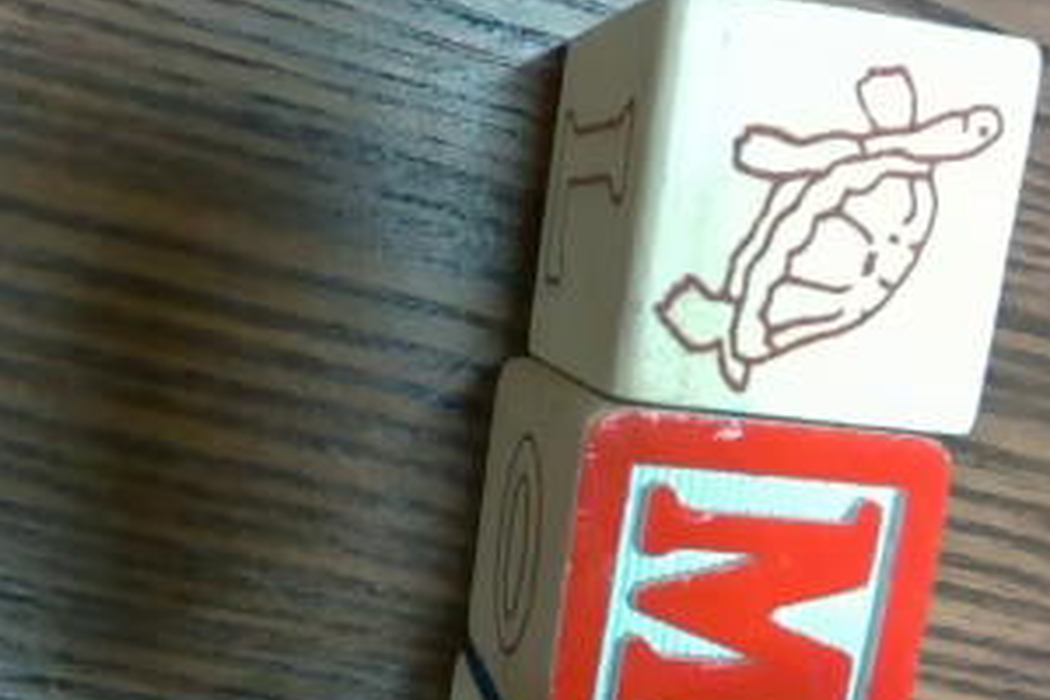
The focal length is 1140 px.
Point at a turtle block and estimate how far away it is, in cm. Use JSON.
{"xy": [796, 138], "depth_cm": 8.2}
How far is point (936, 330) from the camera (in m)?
0.086
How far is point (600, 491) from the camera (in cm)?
8.4
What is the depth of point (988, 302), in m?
0.086
